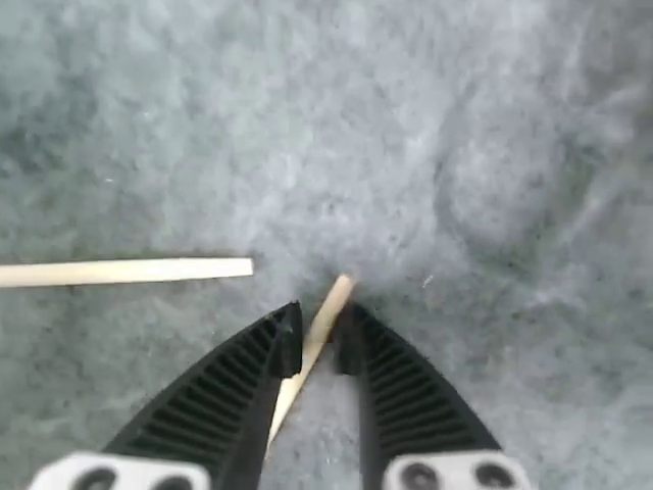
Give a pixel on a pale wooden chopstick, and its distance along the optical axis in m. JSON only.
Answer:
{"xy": [342, 288], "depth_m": 0.129}

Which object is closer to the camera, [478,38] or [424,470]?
[424,470]

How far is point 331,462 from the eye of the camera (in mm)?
142

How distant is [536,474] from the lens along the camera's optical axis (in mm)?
135

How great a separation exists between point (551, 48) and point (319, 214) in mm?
68

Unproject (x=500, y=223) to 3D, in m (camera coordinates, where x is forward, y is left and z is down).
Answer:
(0.120, -0.046, -0.004)

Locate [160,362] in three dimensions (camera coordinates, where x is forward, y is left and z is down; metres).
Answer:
(0.141, 0.049, 0.037)

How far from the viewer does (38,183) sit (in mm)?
134

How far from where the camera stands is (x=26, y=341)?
145mm

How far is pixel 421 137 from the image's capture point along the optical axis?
11.7 cm

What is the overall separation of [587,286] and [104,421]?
14.8cm

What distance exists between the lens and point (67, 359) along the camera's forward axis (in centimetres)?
14.5

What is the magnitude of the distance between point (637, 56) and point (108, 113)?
13.3 centimetres

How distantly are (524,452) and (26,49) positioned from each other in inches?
7.02

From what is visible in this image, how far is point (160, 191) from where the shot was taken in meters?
0.13

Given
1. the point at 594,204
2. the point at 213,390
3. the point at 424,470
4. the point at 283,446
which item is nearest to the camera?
the point at 424,470

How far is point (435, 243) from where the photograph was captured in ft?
0.40

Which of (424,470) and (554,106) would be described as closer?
(424,470)
